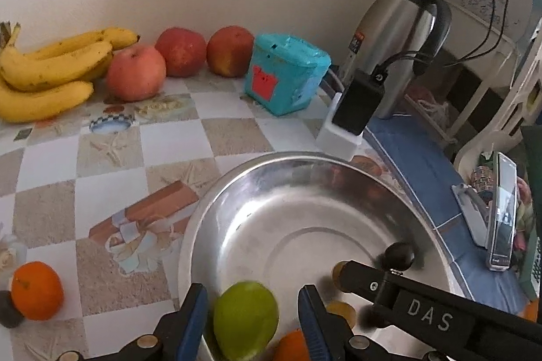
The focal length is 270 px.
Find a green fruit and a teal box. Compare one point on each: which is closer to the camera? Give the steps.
Green fruit: pixel (246, 317), depth: about 14.1 cm
Teal box: pixel (288, 69), depth: about 26.5 cm
Comparison: 14.1 < 26.5
Closer to the camera: green fruit
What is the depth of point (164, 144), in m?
0.249
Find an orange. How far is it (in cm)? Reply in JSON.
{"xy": [36, 287], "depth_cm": 12.5}
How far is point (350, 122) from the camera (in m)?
0.275
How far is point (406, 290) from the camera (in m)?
0.086
